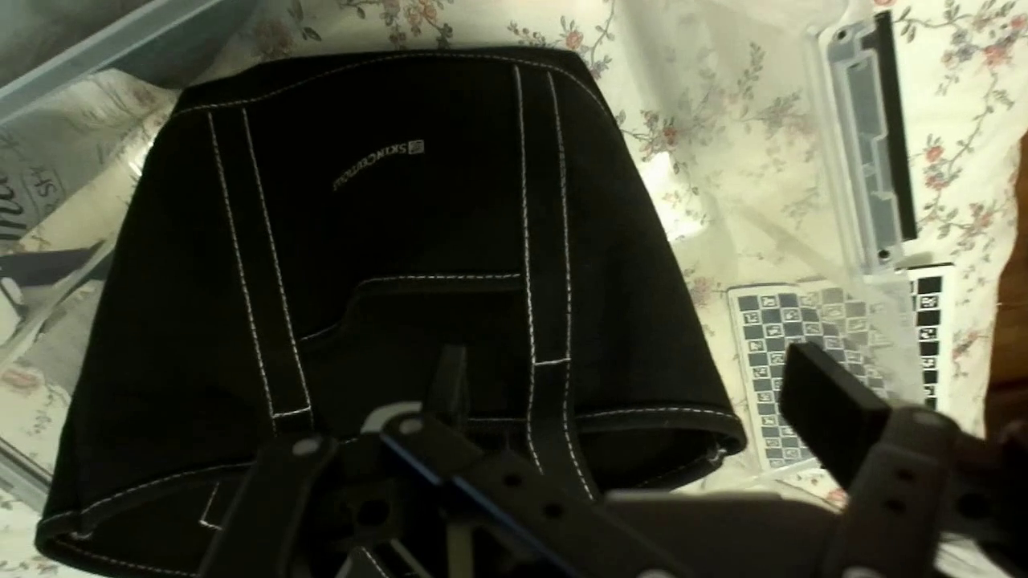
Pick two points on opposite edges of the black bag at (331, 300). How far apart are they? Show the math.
Actual size: about 35.7 cm
Opposite edges: (89, 345), (665, 239)
Apparent size = sqrt((665 - 89)^2 + (345 - 239)^2) = 586 px
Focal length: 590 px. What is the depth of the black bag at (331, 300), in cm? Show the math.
Depth = focal length * actual size / apparent size = 590 * 35.7 / 586 = 35.9 cm
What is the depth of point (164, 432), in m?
0.34
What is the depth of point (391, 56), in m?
0.43
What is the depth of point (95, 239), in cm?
56.1
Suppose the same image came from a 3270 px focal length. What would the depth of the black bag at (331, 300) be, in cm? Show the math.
Depth = focal length * actual size / apparent size = 3270 * 35.7 / 586 = 199.2 cm
